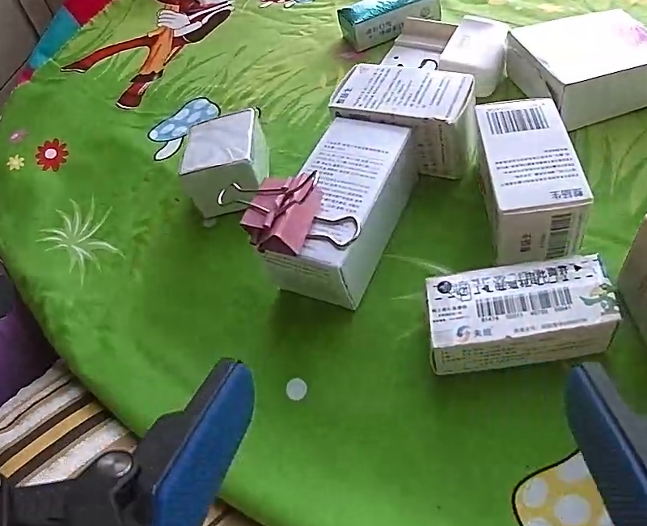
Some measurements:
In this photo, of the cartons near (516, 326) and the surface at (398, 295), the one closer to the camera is the cartons near (516, 326).
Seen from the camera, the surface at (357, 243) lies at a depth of twenty centimetres.
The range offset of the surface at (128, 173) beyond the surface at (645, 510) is twenty-six centimetres.
